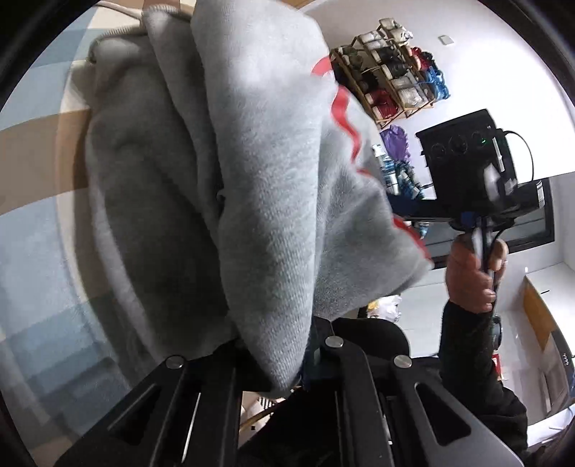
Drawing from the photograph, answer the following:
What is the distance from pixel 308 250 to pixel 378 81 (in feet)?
5.021

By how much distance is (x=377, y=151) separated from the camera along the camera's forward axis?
0.453m

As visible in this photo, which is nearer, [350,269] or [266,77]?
[266,77]

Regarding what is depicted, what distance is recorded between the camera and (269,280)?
0.086m

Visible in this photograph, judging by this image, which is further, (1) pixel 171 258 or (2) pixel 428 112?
(2) pixel 428 112

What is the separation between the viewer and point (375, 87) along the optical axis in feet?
3.488

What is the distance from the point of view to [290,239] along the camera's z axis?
8.5 centimetres

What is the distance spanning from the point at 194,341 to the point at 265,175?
0.365 ft

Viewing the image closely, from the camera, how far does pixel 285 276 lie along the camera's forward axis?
86 millimetres

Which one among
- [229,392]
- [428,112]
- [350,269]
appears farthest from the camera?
[428,112]

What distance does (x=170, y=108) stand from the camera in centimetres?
10.0

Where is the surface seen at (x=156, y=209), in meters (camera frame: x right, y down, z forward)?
(-0.076, -0.021, 0.111)

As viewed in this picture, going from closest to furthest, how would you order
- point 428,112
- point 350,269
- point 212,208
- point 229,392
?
point 229,392
point 212,208
point 350,269
point 428,112

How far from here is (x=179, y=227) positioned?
0.118 meters

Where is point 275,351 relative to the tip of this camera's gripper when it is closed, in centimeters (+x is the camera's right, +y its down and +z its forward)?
(-0.5, 1.0, -4.5)

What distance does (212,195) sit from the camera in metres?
0.099

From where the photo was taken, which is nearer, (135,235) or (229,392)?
(229,392)

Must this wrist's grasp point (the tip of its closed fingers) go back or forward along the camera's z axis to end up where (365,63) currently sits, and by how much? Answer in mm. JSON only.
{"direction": "forward", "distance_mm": 891}

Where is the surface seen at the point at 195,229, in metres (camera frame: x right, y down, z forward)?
(-0.054, -0.010, 0.122)

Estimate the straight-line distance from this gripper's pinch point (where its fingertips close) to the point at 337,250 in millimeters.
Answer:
47

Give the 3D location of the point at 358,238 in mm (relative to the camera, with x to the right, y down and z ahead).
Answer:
(46, -5, 140)

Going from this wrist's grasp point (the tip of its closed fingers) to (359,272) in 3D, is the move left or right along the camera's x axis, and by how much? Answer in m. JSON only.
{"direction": "right", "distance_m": 0.049}

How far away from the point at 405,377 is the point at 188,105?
0.538 feet

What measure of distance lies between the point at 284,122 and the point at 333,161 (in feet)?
0.147

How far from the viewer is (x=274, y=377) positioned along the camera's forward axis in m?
0.084

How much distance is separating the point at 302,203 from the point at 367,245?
7.4 centimetres

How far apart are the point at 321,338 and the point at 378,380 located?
0.115 feet
